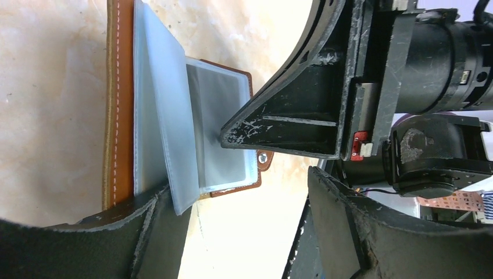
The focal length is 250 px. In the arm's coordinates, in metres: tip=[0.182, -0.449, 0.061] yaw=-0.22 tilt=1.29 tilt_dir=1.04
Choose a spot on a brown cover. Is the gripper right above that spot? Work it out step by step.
Brown cover: pixel (118, 135)
Going straight down, the gripper lands at: (211, 177)
Gap right in the image ≈ -0.078 m
Gap up in the image ≈ 0.004 m
Image right, in the arm's axes = (cos(yaw), sin(yaw)) = (cos(-0.22), sin(-0.22)) = (0.976, -0.218)
Image up, in the arm's axes = (-sin(yaw), cos(yaw)) = (0.218, 0.976)
Move = gap right × image right + gap up × image up = -0.078 × (0.976, -0.218) + 0.004 × (0.218, 0.976) = (-0.075, 0.021) m
New position = tip + move = (0.182, -0.449) + (-0.075, 0.021) = (0.107, -0.428) m
Length of the move = √((-0.075)² + 0.021²) = 0.078 m
Lined up (within 0.02 m)? 0.078 ≥ 0.02, so no
